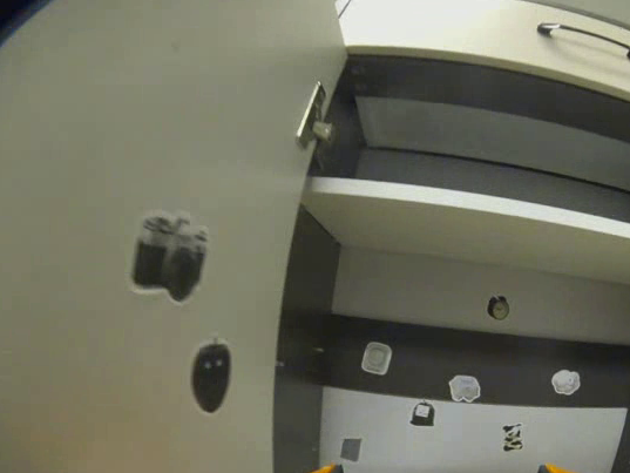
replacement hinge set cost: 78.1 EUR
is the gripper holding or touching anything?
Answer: Nothing that I can see
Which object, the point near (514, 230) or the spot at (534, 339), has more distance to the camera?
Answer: the spot at (534, 339)
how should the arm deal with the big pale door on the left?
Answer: Move it slowly along its hinge arc and don't force it.
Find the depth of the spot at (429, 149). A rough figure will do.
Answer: roughly 21 in
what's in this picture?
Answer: A tilted view of a white and dark cabinet with an open door, a shelf, and several small sticker-like pictures on the door and the surfaces behind.
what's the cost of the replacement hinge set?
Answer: 78.1 EUR
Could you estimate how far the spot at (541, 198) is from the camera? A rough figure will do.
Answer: roughly 19 in
